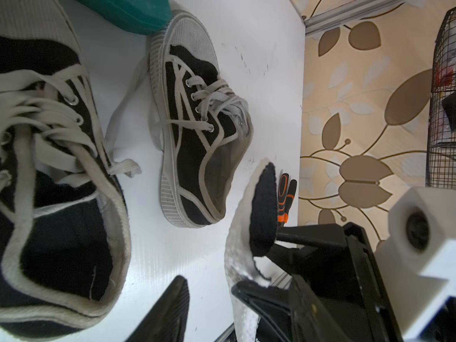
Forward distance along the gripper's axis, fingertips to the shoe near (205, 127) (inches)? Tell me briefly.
About 5.4 inches along the axis.
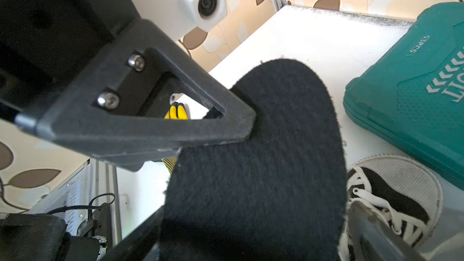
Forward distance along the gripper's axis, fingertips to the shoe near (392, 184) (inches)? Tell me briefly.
About 3.5 inches along the axis.
